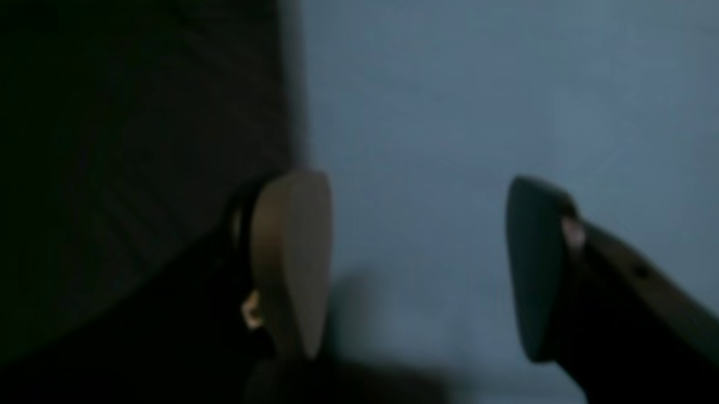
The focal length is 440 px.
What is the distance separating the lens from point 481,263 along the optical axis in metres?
0.170

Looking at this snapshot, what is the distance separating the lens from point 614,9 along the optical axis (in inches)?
7.11

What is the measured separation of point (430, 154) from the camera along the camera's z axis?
0.584 ft

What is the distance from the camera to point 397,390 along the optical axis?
0.166m

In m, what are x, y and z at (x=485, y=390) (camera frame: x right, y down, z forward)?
(0.049, 0.074, 0.162)

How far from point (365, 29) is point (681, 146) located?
0.466 ft

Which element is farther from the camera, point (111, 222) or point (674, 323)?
point (111, 222)

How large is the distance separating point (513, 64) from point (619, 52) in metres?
0.047

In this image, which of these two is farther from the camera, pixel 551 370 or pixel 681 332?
pixel 551 370

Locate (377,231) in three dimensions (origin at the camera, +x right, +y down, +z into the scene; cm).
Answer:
(0.8, 1.2, 17.6)

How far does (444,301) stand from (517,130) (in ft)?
0.252

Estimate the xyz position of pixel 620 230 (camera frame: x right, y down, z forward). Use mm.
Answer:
(106, 11, 165)

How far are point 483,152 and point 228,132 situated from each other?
0.339 ft

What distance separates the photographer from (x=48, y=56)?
195mm

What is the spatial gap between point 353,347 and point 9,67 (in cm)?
17.8

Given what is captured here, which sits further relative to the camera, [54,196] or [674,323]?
[54,196]

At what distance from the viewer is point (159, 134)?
188mm

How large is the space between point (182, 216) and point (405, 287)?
93 millimetres

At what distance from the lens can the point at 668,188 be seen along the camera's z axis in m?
0.166

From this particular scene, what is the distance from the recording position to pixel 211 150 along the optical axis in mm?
185

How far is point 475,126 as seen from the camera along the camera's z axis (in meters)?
0.178
